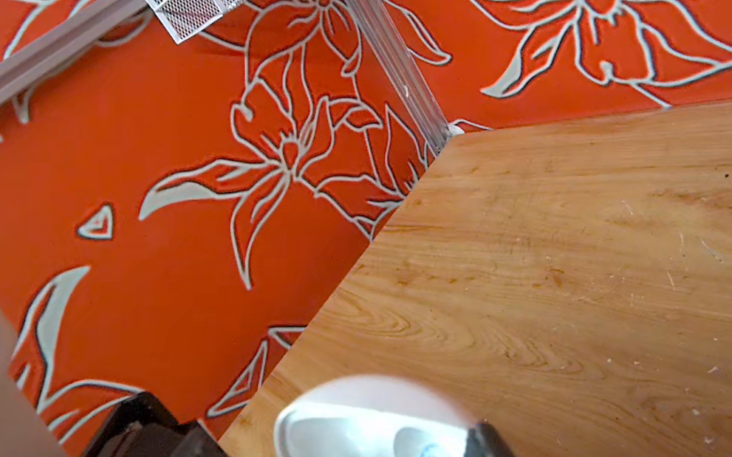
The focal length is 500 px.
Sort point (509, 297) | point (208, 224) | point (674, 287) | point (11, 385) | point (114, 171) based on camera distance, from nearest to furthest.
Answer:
point (11, 385) < point (674, 287) < point (509, 297) < point (114, 171) < point (208, 224)

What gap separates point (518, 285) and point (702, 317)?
15.6cm

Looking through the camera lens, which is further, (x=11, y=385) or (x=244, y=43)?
(x=244, y=43)

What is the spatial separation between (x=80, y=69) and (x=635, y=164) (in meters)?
0.614

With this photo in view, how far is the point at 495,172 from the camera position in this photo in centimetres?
67.2

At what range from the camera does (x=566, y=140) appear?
63.2cm

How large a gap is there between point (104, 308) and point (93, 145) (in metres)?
0.173

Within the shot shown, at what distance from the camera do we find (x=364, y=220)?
2.591ft

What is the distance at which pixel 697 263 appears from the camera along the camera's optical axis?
0.414 m

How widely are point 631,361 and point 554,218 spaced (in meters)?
0.187

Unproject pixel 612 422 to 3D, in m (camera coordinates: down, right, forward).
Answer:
(0.122, 0.168, 0.368)

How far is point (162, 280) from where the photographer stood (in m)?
0.602

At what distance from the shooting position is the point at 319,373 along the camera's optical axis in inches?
22.78

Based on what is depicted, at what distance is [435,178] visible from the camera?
29.44 inches

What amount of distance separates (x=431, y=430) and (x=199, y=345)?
0.585 metres

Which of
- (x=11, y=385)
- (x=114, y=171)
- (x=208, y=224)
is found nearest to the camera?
(x=11, y=385)

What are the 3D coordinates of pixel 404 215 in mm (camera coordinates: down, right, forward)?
(-22, 53, 724)

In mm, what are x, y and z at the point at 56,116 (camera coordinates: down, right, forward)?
(-116, -340, 518)

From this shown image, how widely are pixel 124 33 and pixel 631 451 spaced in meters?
0.611

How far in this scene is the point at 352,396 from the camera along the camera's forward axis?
0.356 ft

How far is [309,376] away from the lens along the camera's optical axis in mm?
583

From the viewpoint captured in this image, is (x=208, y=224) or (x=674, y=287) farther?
(x=208, y=224)
